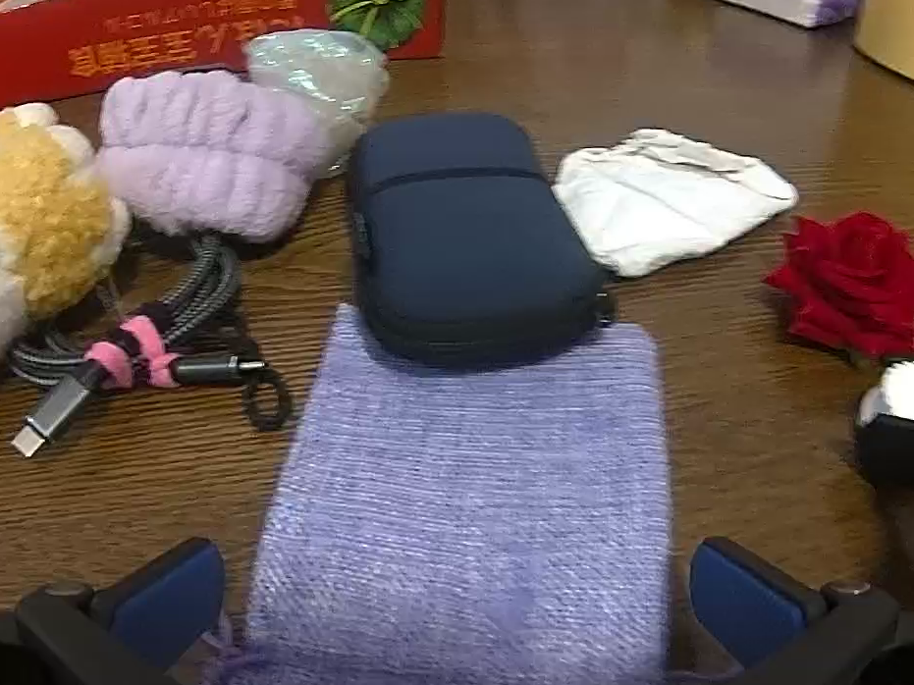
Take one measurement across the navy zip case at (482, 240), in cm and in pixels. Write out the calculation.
Real size ≈ 7.0 cm
Endpoints: (351, 249), (577, 234)
Apparent size = √((577 − 351)² + (249 − 234)²) = 226 px
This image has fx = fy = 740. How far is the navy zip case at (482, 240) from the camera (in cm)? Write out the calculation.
Depth = focal length × real size ÷ apparent size = 740 × 7.0 ÷ 226 = 22.9 cm
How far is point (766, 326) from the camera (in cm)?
23.3
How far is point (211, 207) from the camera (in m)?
0.235
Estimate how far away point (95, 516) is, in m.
0.177
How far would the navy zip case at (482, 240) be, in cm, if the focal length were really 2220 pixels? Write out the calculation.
Depth = focal length × real size ÷ apparent size = 2220 × 7.0 ÷ 226 = 68.8 cm
